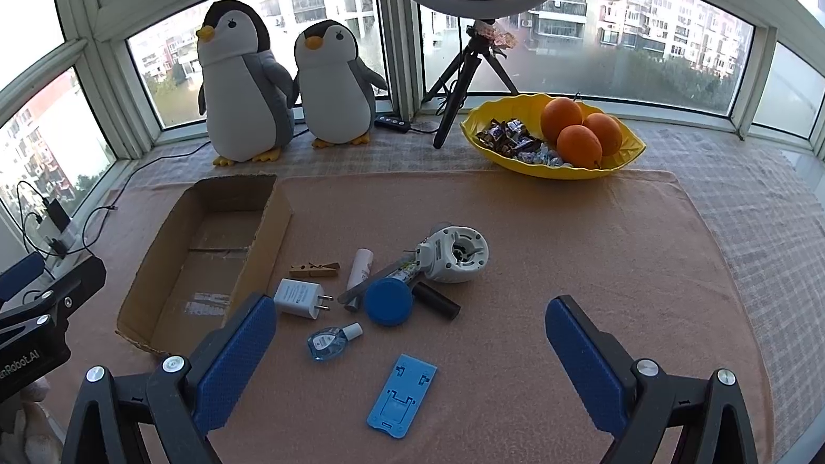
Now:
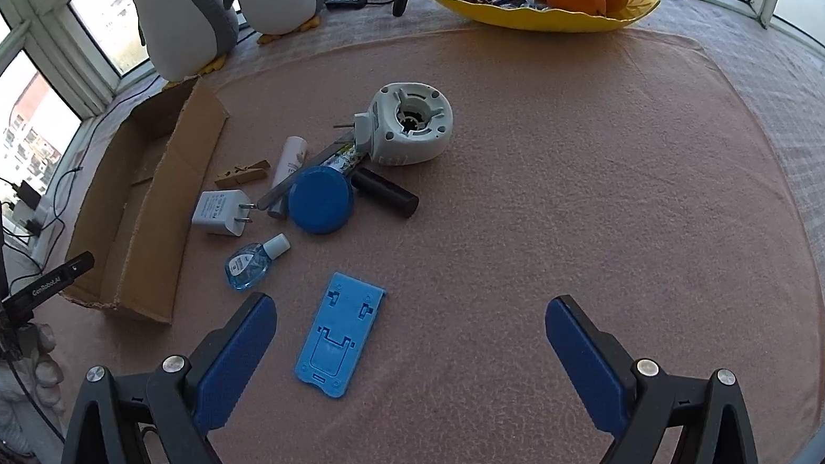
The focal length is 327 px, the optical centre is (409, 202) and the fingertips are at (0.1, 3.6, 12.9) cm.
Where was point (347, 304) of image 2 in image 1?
[410, 375]
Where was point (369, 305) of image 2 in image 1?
[427, 376]
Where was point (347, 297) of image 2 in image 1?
[410, 370]
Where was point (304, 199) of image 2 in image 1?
[377, 300]
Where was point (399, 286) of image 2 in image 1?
[445, 366]
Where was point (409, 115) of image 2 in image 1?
[457, 248]
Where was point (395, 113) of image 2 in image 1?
[452, 249]
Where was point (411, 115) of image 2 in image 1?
[458, 248]
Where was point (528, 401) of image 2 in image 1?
[530, 439]
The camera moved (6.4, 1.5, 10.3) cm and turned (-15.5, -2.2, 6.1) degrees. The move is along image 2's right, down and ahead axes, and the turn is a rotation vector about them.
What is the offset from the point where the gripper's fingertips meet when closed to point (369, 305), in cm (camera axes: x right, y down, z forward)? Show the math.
Match in image 1: (427, 376)
Lens distortion: too large to triangulate
Depth by eye: about 19.4 cm
Right of the camera: about -2.5 cm
Down from the camera: about 6.4 cm
From the fingertips = (right, down, depth) - fingertips = (-2.5, 6.4, 19.4) - (0.1, 3.6, 12.9) = (-2.6, 2.8, 6.5) cm
Would the fingertips close on that exact spot? no
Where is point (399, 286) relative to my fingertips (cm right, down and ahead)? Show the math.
Match in image 1: (445, 366)
Lens distortion: too large to triangulate
Depth by eye: about 20.4 cm
Right of the camera: about -0.7 cm
Down from the camera: about 5.4 cm
From the fingertips = (right, down, depth) - fingertips = (-0.7, 5.4, 20.4) - (0.1, 3.6, 12.9) = (-0.8, 1.8, 7.5) cm
Would the fingertips close on that exact spot? no
